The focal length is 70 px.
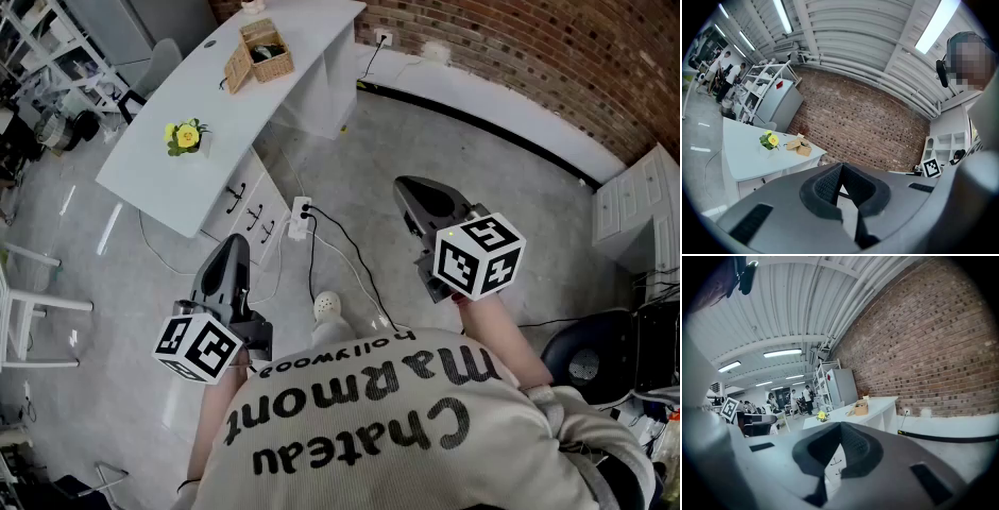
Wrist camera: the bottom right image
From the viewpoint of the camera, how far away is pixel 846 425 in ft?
0.32

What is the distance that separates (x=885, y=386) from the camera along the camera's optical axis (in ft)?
4.02

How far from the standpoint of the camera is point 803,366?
3764 millimetres

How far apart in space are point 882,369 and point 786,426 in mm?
3874

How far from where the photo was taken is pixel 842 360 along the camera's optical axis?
2.27 meters

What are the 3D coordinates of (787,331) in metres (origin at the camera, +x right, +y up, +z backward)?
(-1.454, 1.428, -1.549)

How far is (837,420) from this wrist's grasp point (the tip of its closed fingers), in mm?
698

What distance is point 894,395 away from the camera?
108.6 centimetres

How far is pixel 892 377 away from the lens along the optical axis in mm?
1078

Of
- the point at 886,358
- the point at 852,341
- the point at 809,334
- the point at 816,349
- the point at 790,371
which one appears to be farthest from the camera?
the point at 790,371

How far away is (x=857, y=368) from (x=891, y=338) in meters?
1.01

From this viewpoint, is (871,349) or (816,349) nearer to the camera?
(871,349)

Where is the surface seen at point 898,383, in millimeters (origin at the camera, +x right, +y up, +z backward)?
(897, 9, -1006)

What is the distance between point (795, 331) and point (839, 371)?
173.2 centimetres

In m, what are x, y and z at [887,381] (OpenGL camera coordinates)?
(0.802, 0.044, -1.173)

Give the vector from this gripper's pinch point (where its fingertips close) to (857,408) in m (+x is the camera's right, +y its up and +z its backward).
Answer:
(0.173, -0.198, -0.607)

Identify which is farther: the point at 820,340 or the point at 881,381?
the point at 820,340

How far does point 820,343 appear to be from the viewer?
2.58 metres

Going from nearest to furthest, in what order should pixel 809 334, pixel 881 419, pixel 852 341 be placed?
pixel 881 419
pixel 852 341
pixel 809 334

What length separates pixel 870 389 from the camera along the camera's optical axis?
154.9cm

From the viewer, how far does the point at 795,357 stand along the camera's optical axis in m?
2.96

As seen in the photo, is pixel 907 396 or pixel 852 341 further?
pixel 852 341

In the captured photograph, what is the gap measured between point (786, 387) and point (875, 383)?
193.31 inches

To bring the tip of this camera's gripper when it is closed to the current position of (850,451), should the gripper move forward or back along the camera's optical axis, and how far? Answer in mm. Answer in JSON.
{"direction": "back", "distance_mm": 30}

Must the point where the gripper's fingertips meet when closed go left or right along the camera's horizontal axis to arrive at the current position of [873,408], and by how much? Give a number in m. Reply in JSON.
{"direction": "right", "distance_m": 0.388}

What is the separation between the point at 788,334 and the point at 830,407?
2470 mm

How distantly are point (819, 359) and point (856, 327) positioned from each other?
1772 mm
